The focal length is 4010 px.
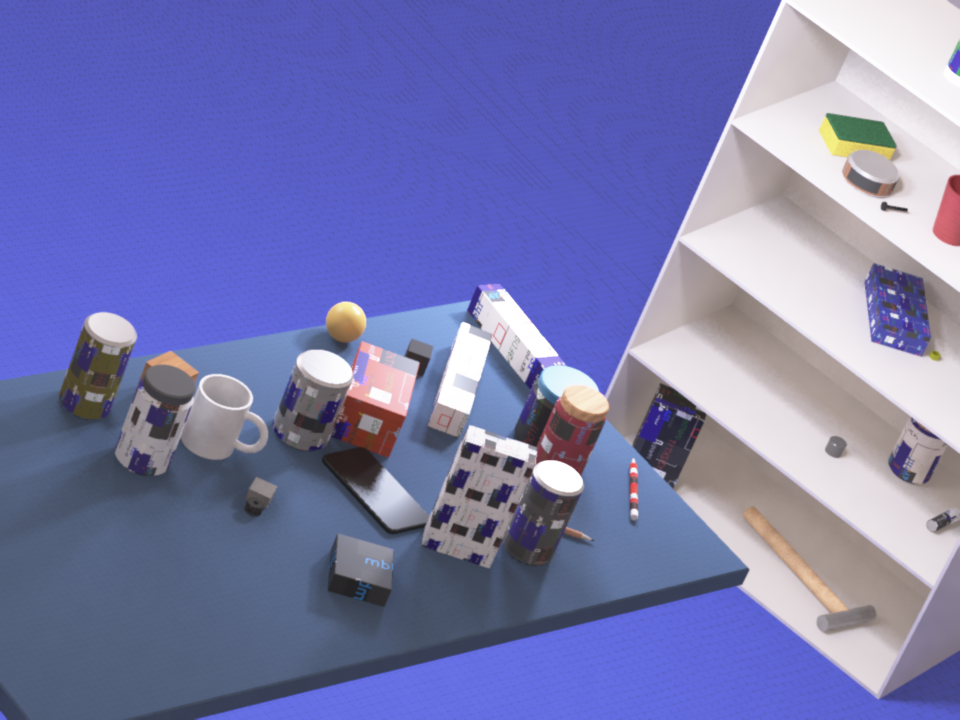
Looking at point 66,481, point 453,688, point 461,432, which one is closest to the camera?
point 66,481

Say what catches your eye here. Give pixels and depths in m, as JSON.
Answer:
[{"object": "block", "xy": [262, 491], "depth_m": 4.867}]

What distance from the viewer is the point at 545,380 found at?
16.799ft

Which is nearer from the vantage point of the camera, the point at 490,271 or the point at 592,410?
the point at 592,410

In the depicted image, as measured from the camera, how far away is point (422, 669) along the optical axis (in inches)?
237.19

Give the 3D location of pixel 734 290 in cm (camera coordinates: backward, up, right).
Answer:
(-667.6, 11.6, 42.4)

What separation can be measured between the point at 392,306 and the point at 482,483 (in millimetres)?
1954

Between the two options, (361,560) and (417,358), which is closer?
(361,560)

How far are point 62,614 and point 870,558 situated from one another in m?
2.37

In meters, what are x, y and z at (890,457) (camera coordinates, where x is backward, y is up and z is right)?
(-6.460, -0.157, 0.662)

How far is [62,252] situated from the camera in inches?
259.26

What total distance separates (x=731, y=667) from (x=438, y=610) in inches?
60.87

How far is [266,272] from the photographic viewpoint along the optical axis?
674.3 centimetres

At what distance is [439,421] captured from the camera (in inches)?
201.61

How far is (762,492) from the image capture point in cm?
670.8

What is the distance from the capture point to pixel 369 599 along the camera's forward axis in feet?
15.70

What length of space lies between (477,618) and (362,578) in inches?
6.26

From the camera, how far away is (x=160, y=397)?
4771 mm
